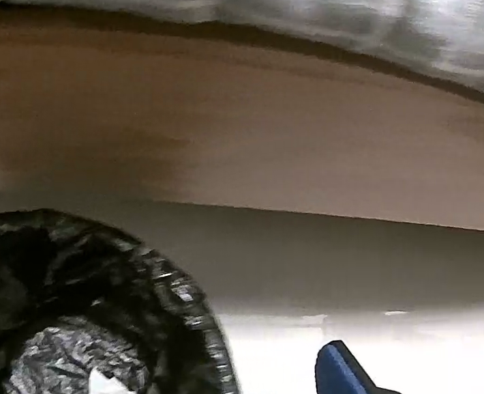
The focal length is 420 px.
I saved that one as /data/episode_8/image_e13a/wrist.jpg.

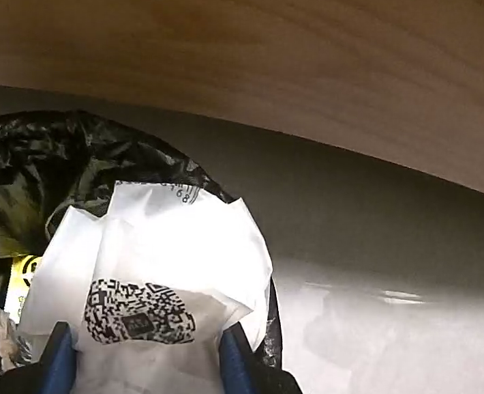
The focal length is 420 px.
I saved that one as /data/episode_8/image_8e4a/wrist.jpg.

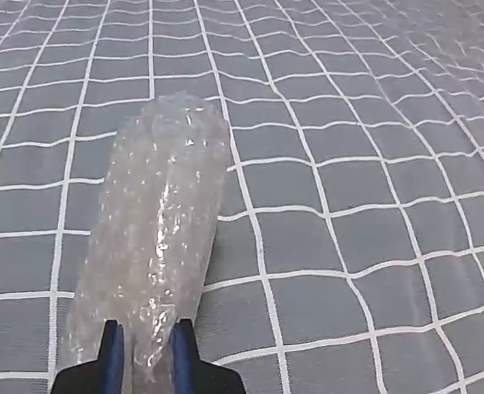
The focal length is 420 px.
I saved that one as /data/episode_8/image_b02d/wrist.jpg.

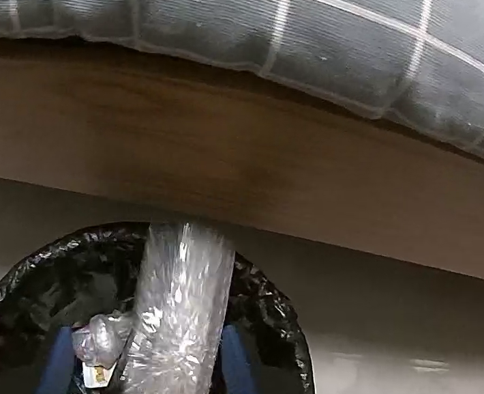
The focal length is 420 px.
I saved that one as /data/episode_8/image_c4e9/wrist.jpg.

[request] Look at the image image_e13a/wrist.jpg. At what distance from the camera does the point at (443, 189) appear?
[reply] 0.273 m.
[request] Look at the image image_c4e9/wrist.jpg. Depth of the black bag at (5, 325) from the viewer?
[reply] 0.289 m.
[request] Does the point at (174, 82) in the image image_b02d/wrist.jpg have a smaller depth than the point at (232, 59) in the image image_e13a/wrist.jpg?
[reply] No.
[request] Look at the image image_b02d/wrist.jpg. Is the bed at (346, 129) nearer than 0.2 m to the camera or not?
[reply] No.
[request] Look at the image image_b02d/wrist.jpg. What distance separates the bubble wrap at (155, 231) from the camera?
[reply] 0.115 m.
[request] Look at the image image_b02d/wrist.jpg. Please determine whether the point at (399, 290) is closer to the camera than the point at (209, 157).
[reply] No.
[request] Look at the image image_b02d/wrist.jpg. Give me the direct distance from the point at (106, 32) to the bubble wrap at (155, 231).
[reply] 0.317 m.
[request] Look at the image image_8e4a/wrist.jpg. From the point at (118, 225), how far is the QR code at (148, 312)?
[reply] 0.026 m.
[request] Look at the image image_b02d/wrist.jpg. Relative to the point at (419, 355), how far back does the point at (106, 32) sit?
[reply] 0.182 m.
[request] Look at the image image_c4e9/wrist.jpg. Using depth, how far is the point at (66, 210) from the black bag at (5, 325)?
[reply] 0.304 m.
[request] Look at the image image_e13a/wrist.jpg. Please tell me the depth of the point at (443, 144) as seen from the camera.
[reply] 0.213 m.
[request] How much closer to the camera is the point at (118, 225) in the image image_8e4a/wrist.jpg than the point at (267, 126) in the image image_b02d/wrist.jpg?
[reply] 0.170 m.
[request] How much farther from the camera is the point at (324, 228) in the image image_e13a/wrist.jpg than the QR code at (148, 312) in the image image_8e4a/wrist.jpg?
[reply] 0.504 m.
